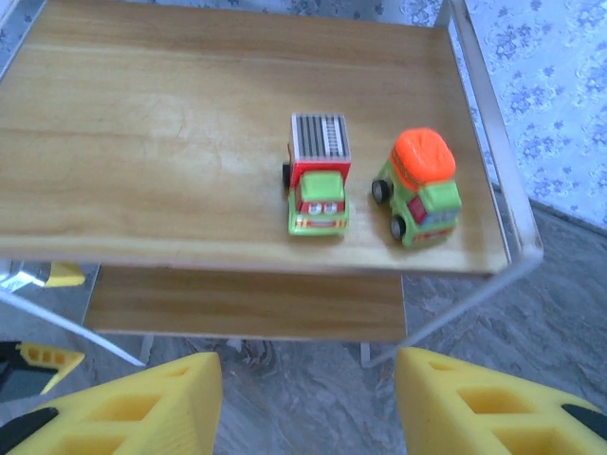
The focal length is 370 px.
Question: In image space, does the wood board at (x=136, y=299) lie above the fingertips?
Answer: Yes.

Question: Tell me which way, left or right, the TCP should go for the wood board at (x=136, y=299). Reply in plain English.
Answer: To bring the tool in line with the wood board at (x=136, y=299), nudge it left.

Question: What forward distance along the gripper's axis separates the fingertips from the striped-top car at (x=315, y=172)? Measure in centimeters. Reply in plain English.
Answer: Only counting the approach direction, the striped-top car at (x=315, y=172) is forward of the fingertip plane by 9 cm.

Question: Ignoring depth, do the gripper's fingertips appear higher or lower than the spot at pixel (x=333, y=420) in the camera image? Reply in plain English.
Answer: The gripper's fingertips are higher in the camera image.

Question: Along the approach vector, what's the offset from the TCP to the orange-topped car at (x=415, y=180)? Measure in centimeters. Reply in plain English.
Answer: The gripper's remaining advance to be level with the orange-topped car at (x=415, y=180) is 9 cm.

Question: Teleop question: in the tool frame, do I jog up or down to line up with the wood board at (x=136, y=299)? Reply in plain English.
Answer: To aim directly at the wood board at (x=136, y=299), the end effector must shift, in its own frame, down.

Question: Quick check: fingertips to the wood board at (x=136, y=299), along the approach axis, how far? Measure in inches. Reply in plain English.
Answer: Measured along the approach axis, the fingertips are short of the wood board at (x=136, y=299) by 8 in.

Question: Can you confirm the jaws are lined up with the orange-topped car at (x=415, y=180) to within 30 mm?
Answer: No

